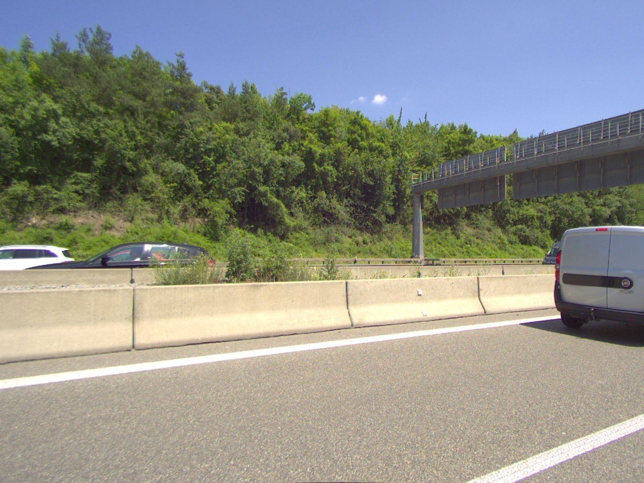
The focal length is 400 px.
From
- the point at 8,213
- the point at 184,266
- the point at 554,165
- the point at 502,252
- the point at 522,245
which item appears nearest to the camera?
the point at 184,266

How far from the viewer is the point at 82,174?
103 feet

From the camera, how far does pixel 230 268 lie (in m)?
7.69

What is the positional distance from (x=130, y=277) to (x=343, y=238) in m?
31.4

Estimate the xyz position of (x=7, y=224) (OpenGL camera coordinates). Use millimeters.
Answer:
(-21430, 1108, -28160)

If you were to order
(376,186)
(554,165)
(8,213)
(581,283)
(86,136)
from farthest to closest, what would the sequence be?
(376,186), (86,136), (8,213), (554,165), (581,283)

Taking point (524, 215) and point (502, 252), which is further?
point (524, 215)

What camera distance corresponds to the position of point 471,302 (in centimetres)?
874

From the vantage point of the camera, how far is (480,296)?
29.3ft

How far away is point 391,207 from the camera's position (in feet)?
146

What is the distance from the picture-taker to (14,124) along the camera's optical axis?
29454mm

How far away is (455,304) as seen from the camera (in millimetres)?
8471

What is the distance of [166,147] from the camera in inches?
1447

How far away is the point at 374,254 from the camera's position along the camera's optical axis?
36272mm

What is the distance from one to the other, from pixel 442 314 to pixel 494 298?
1.77 m

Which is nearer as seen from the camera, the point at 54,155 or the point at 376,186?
the point at 54,155

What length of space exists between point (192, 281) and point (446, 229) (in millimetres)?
43226

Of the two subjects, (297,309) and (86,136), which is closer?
(297,309)

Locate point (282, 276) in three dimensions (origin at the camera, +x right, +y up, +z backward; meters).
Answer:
(-0.82, -0.71, -8.30)

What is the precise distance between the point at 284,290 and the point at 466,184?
95.3 ft

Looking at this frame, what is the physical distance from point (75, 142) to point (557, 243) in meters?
35.6

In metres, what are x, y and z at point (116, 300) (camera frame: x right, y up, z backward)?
(-2.82, -0.79, -5.60)

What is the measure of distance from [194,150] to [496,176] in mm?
25225
